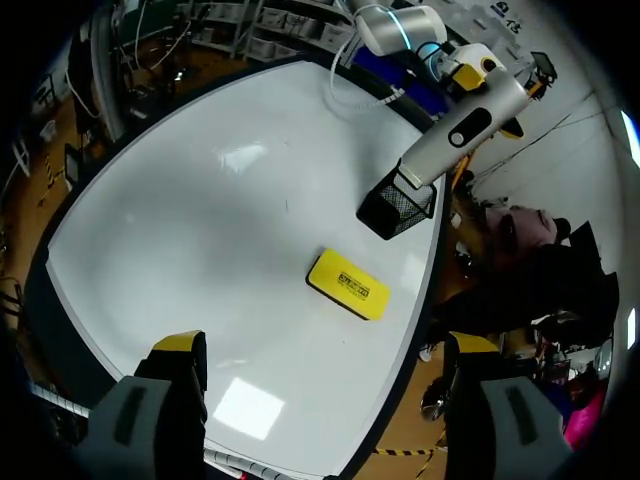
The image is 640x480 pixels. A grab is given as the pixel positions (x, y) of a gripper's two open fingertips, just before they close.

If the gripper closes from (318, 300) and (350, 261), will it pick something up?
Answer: Yes

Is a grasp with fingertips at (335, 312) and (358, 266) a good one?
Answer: Yes

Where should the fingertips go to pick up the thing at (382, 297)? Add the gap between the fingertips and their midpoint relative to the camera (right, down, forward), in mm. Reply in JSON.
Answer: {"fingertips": [[328, 311], [353, 259]], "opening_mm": 84, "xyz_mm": [22, 52, 276]}

